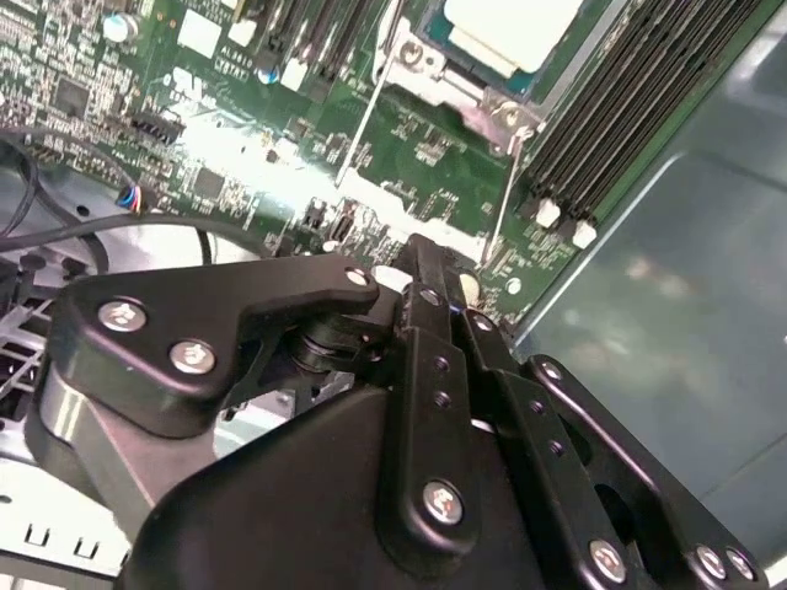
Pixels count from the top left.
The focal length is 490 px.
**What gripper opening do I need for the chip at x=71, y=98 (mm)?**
12 mm

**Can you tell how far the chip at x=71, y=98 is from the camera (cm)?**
19.0 cm

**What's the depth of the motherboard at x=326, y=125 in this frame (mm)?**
200 mm

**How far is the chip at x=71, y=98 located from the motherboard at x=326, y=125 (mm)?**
100 mm

